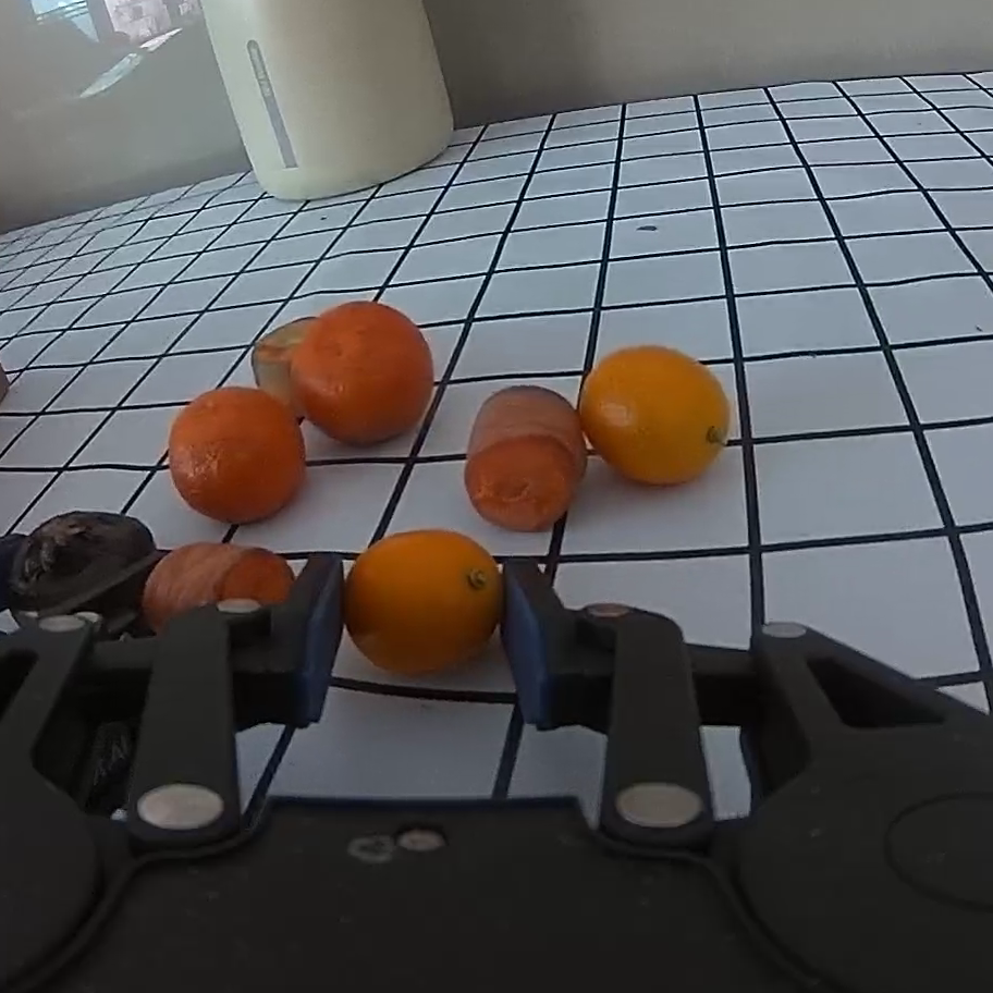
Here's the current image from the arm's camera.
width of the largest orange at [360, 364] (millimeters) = 41
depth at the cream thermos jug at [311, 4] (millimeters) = 417
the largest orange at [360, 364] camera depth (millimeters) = 228
